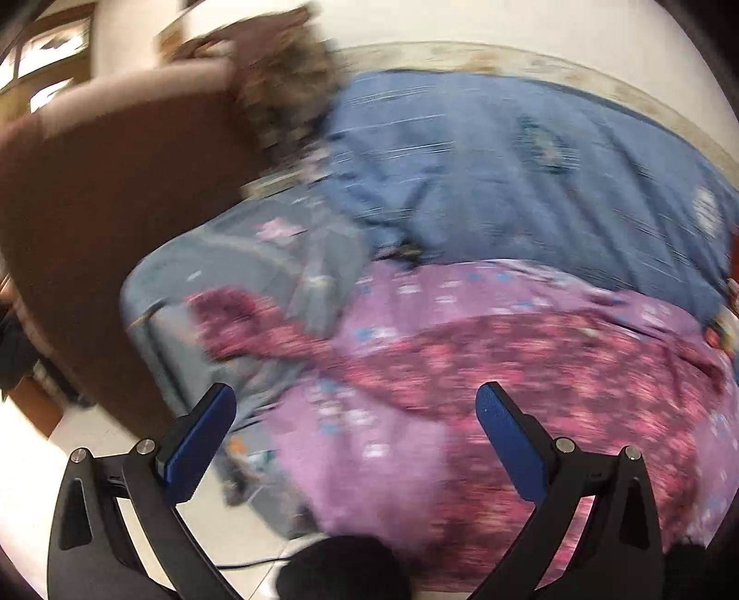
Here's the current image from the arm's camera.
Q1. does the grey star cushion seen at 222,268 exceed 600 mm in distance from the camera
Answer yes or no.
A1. no

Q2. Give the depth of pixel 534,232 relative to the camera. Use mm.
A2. 482 mm

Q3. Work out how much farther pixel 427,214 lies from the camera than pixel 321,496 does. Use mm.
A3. 325 mm

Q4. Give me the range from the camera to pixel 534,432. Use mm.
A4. 70 mm

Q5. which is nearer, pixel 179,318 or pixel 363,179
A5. pixel 179,318

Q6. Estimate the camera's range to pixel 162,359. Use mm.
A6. 353 mm

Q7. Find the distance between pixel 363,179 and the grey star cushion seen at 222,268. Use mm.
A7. 371 mm

